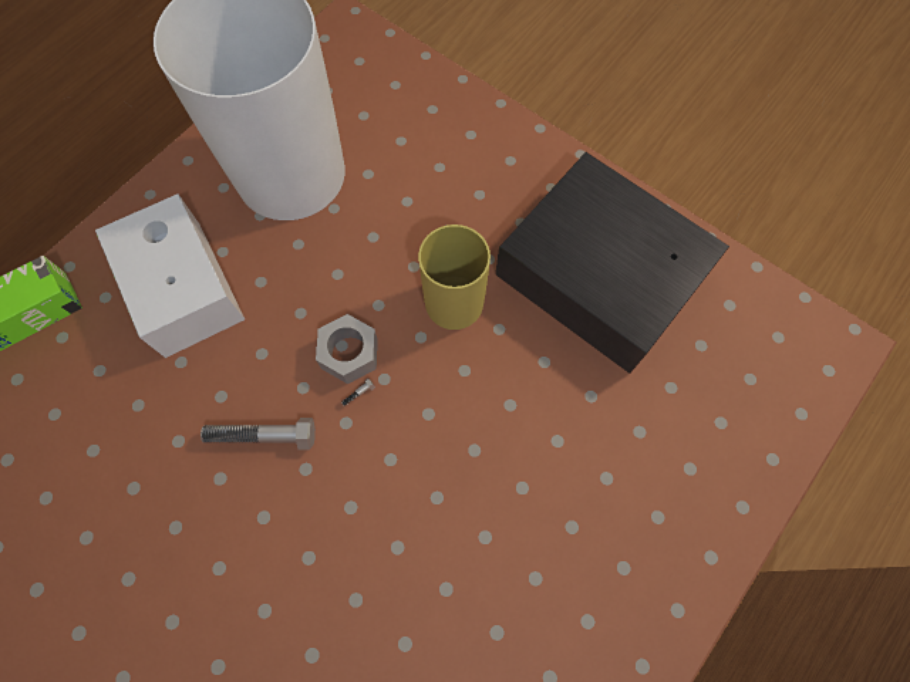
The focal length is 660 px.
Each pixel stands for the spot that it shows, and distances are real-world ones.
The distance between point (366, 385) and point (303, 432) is 2.1 inches.
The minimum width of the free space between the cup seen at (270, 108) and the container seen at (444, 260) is 4.0 inches.
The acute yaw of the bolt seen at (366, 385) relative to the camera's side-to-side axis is 38°.
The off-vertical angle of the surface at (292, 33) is 1°.
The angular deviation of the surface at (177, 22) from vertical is 0°.
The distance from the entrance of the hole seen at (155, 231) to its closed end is 0.7 inches.
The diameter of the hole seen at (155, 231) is 0.7 inches.
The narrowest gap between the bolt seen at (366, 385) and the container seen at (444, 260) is 2.4 inches.
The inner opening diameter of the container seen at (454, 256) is 1.7 inches.
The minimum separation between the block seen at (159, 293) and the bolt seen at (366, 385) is 3.8 inches.
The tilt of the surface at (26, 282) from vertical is 90°.
